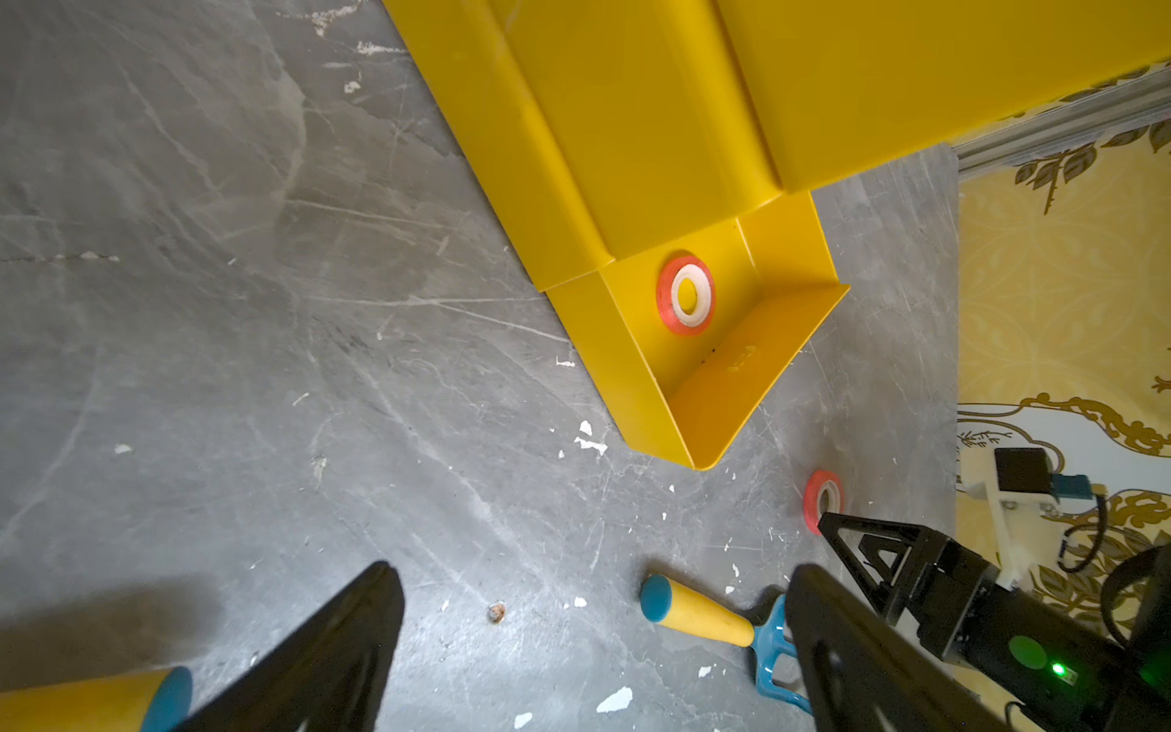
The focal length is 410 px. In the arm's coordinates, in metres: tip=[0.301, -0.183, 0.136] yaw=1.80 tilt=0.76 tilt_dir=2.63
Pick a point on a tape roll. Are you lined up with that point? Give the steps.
Tape roll: pixel (685, 268)
Where the gripper would land if it went straight down: (447, 476)
Offset right in the picture ~ 0.156 m
Offset up in the picture ~ 0.119 m
Picture right, in the arm's axes = (cos(yaw), sin(yaw)) = (cos(1.80), sin(1.80)) = (-0.227, 0.974)
Picture up, in the arm's axes = (-sin(yaw), cos(yaw)) = (-0.974, -0.227)
Move = offset right * picture right + offset up * picture up = 0.156 * (-0.227, 0.974) + 0.119 * (-0.974, -0.227) = (-0.151, 0.125) m
Target = tip + move = (0.301, -0.183) + (-0.151, 0.125) = (0.150, -0.058) m
Distance to move = sqrt((-0.151)**2 + 0.125**2) = 0.196 m
Lined up (within 0.02 m)? 0.196 >= 0.02, so no
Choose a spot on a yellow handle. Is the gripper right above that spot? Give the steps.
Yellow handle: pixel (677, 606)
Where the gripper would land if it went straight down: (447, 476)
Offset right in the picture ~ 0.133 m
Offset up in the picture ~ -0.084 m
Picture right, in the arm's axes = (cos(yaw), sin(yaw)) = (cos(1.80), sin(1.80)) = (-0.227, 0.974)
Picture up, in the arm's axes = (-sin(yaw), cos(yaw)) = (-0.974, -0.227)
Move = offset right * picture right + offset up * picture up = 0.133 * (-0.227, 0.974) + (-0.084) * (-0.974, -0.227) = (0.052, 0.149) m
Target = tip + move = (0.301, -0.183) + (0.052, 0.149) = (0.353, -0.034) m
Distance to move = sqrt(0.052**2 + 0.149**2) = 0.158 m
Lined up (within 0.02 m)? 0.158 >= 0.02, so no
